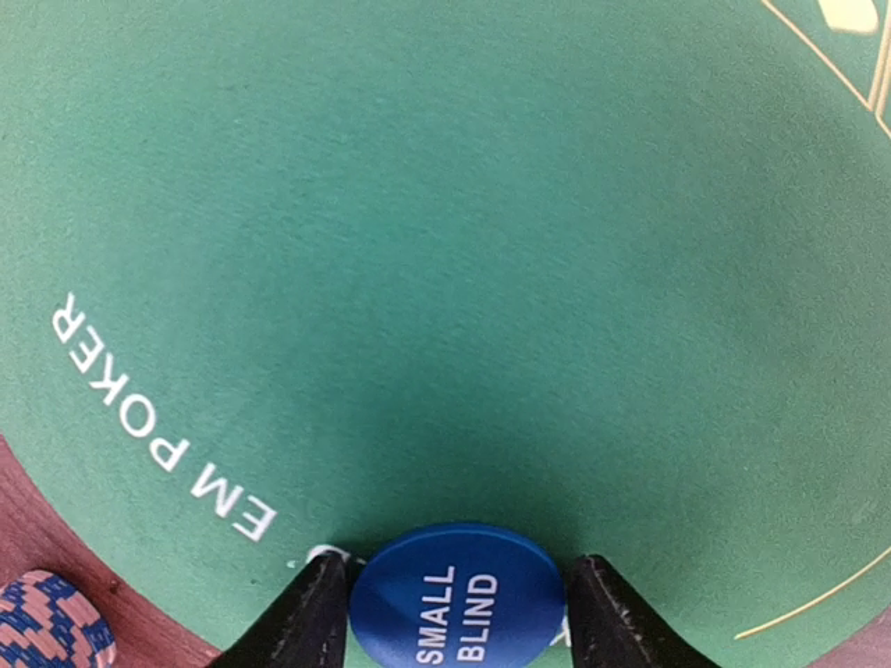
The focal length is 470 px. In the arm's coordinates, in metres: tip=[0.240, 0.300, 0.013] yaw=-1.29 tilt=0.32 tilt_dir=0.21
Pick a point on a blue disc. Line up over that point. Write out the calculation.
Blue disc: at (453, 594)
Where the gripper would land: (459, 583)
Error right in the image ≈ -0.002 m
Error up in the image ≈ 0.001 m
Image right, in the arm's axes = (cos(yaw), sin(yaw)) = (cos(-1.29), sin(-1.29)) = (0.277, -0.961)
Image up, in the arm's axes = (-sin(yaw), cos(yaw)) = (0.961, 0.277)
Move = error right * image right + error up * image up = -0.002 * (0.277, -0.961) + 0.001 * (0.961, 0.277) = (0.000, 0.002) m
Target = tip + move = (0.240, 0.300) + (0.000, 0.002) = (0.240, 0.302) m
Length of the move = sqrt(0.000^2 + 0.002^2) = 0.002 m
Lined up to begin with (within 0.02 m)? 0.002 < 0.02, so yes
